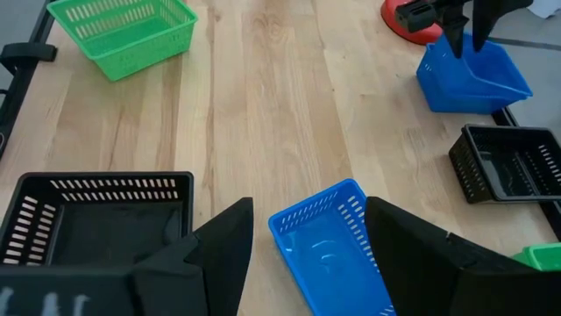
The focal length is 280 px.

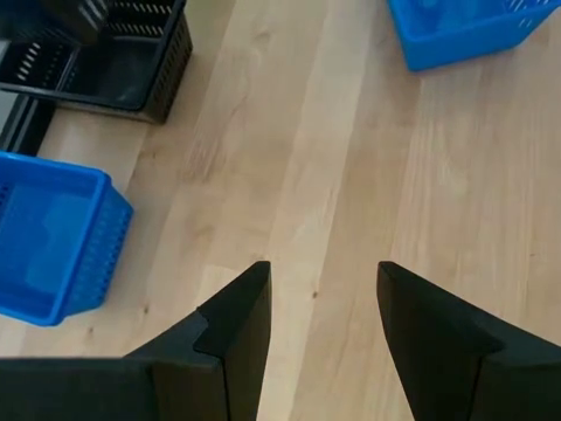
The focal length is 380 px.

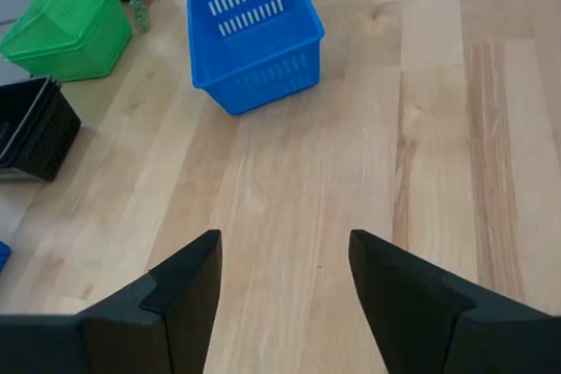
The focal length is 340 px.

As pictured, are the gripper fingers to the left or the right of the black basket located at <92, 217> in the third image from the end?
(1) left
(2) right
2
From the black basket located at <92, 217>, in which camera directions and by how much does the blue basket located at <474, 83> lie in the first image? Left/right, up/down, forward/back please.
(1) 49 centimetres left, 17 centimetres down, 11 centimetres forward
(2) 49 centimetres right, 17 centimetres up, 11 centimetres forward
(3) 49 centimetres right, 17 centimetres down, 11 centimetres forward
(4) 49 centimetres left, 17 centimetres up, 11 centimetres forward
2
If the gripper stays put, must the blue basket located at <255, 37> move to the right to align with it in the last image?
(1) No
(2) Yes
2
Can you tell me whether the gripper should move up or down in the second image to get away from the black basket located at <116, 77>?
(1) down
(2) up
1
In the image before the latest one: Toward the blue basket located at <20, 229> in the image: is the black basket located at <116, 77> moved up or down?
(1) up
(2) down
2
